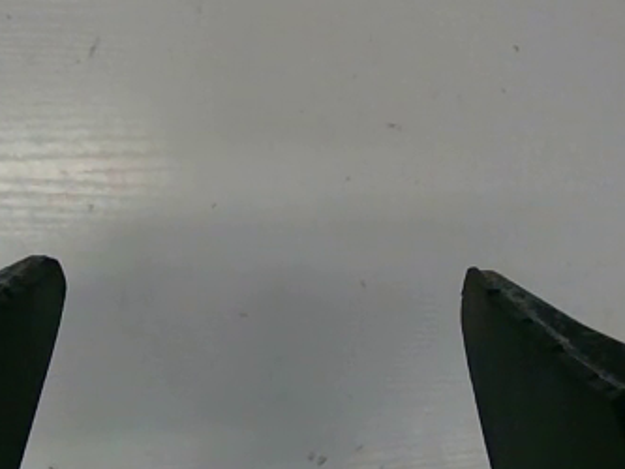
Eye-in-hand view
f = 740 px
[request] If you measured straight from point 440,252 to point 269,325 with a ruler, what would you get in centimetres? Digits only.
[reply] 9.0
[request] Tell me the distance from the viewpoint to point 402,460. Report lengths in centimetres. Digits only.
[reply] 35.7
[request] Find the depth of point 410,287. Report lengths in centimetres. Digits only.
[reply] 35.6
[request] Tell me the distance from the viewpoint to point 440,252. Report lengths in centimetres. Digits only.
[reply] 36.0
